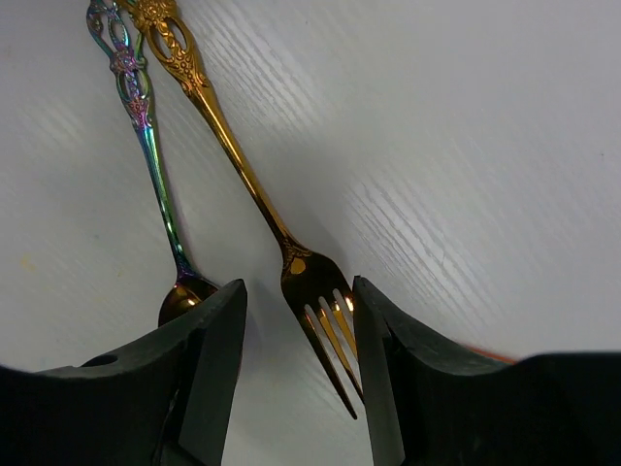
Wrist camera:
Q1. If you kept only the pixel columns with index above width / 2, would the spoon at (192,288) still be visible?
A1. No.

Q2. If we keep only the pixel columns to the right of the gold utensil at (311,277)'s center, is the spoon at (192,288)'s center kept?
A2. No.

